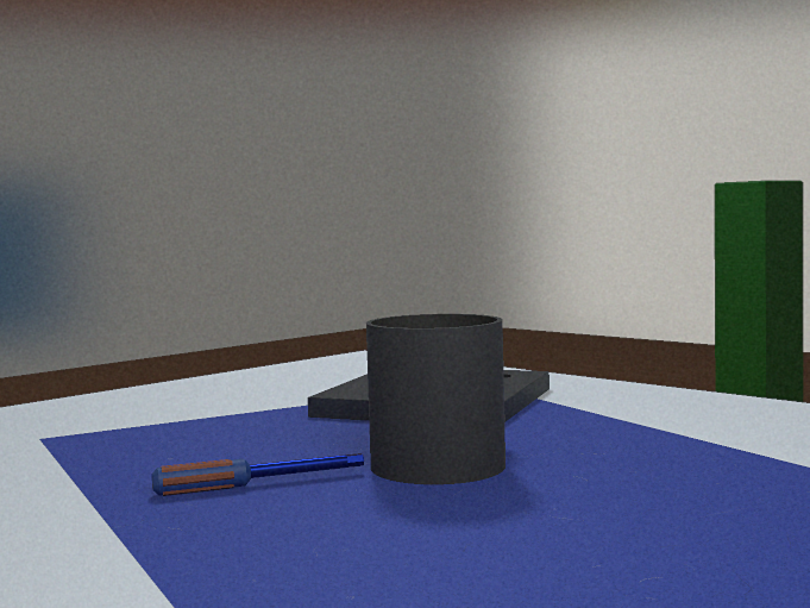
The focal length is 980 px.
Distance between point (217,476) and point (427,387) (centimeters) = 13
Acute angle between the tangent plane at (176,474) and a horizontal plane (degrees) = 52
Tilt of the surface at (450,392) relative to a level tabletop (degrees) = 90
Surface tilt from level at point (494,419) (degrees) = 90
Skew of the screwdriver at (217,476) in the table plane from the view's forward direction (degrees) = 71
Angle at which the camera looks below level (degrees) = 5
